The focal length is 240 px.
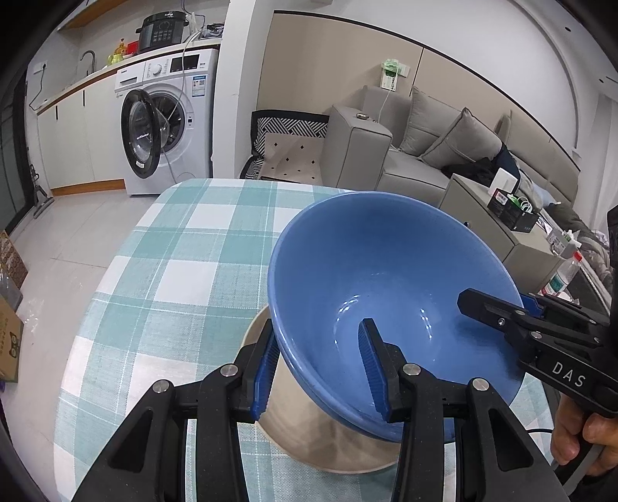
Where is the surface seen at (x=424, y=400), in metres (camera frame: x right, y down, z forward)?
(0.033, 0.042, 0.061)

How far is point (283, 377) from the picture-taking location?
0.652 ft

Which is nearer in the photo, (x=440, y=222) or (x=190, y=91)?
(x=440, y=222)

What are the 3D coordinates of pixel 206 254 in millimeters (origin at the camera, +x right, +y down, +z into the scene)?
(-163, -19, 313)

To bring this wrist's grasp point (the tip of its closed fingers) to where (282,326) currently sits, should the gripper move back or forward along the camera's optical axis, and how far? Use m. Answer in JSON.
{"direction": "back", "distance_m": 0.037}

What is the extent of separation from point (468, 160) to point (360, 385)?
4.745 feet

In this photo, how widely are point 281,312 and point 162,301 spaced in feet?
0.76

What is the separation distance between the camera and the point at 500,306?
119 millimetres

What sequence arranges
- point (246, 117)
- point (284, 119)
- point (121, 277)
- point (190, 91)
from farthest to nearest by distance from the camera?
point (284, 119) → point (246, 117) → point (190, 91) → point (121, 277)

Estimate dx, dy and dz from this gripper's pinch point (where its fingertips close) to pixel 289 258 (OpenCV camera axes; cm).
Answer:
(-1.7, -4.0, 0.1)

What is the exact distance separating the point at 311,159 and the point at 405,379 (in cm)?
179.7

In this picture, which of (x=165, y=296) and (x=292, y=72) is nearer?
(x=165, y=296)

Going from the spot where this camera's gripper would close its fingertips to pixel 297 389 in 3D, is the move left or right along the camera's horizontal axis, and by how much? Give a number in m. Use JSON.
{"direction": "left", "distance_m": 0.020}

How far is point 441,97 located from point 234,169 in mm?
1571

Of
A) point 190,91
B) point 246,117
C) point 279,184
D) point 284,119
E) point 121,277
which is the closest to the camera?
point 121,277

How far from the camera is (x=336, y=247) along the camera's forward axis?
175 millimetres

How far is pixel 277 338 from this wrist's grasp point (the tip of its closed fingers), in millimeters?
42

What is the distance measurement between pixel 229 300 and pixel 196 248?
0.362 feet

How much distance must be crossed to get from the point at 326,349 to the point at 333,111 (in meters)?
1.48

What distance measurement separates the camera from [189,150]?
3.271 feet

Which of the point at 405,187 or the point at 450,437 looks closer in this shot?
the point at 450,437

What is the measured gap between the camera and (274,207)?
1.394ft

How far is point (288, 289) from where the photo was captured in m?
0.13

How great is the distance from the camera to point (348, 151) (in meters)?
0.90

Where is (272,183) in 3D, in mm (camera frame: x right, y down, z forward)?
(-105, -186, 491)

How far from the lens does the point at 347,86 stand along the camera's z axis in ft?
4.12

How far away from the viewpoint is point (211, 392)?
0.06 m
